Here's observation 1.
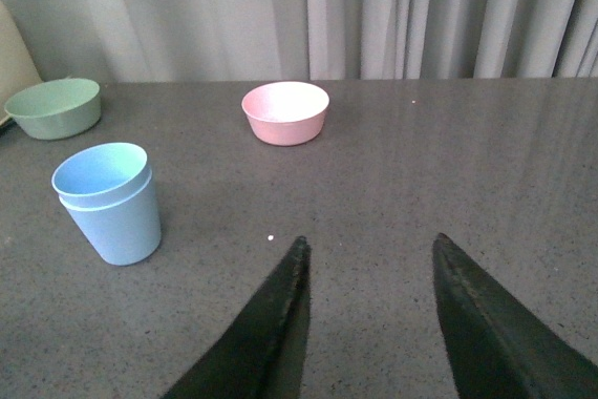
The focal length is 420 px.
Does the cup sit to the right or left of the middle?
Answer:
left
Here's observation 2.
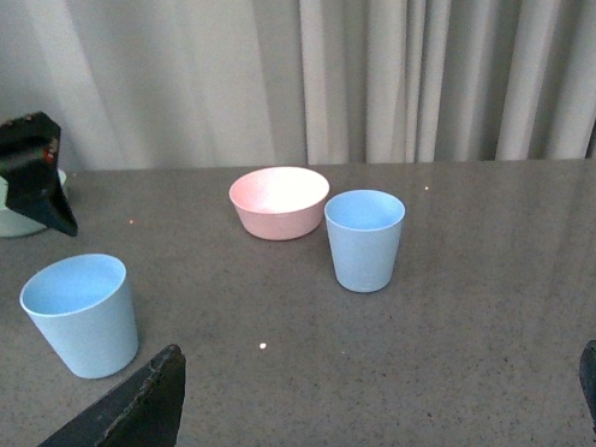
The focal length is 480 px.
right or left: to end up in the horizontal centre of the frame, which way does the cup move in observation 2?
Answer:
right
